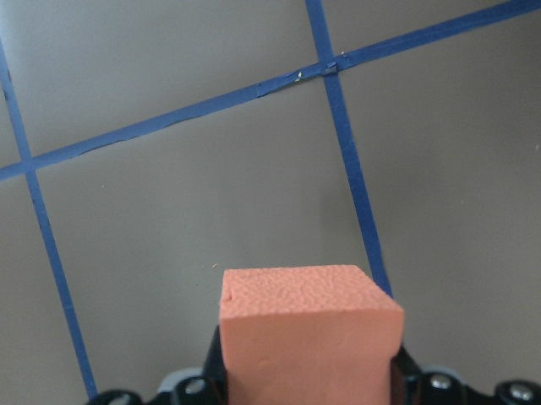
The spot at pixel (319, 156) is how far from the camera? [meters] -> I'd say 0.264 meters.
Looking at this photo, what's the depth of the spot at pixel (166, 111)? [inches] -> I'd say 11.2 inches.
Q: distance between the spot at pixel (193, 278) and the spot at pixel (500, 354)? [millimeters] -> About 213 millimeters apart.
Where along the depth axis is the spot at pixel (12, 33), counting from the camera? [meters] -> Its depth is about 0.306 meters.
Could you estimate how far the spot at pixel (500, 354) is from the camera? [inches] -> Somewhere near 9.9 inches.
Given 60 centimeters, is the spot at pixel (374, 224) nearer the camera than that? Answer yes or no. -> Yes
